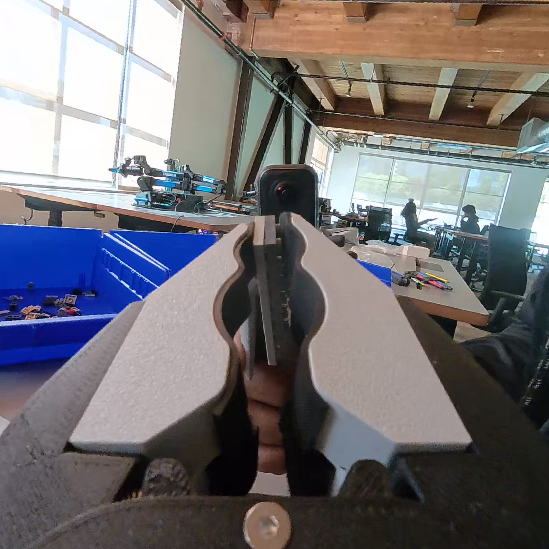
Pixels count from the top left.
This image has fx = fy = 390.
Need to know the nearer one: the blue bin @ x=26, y=250 or the thin lego plate assembly @ x=267, y=293.
Answer:
The thin lego plate assembly
From the camera's point of view, is the point at x=499, y=352 or the point at x=148, y=144 farther away?
Answer:
The point at x=148, y=144
whats closer to the camera the point at x=41, y=88 or the point at x=40, y=422
Answer:
The point at x=40, y=422
What's the distance to the point at x=512, y=432 from the camera position? I need it in centimeters.
Answer:
6.7 cm
